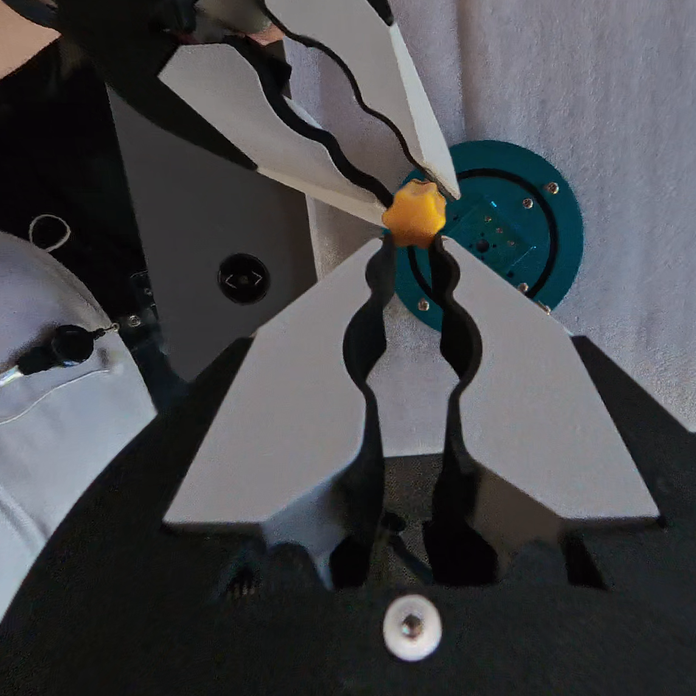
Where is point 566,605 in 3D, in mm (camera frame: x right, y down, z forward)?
(24, 27, 53)

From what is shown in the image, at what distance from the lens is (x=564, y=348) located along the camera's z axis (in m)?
0.089

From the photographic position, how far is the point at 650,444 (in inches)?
2.78

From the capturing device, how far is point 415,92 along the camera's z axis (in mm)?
154

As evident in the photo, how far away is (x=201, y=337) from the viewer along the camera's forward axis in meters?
0.362

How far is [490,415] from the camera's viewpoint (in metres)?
0.079

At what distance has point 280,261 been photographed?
0.332 m

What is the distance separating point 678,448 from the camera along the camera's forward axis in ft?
0.228

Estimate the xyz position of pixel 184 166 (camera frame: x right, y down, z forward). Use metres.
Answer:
(-0.101, -0.119, 0.318)

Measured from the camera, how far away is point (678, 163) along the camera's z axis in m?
0.266

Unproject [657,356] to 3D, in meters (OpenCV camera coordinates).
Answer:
(0.215, 0.004, 0.315)

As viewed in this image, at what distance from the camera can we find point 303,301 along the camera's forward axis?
4.25 inches
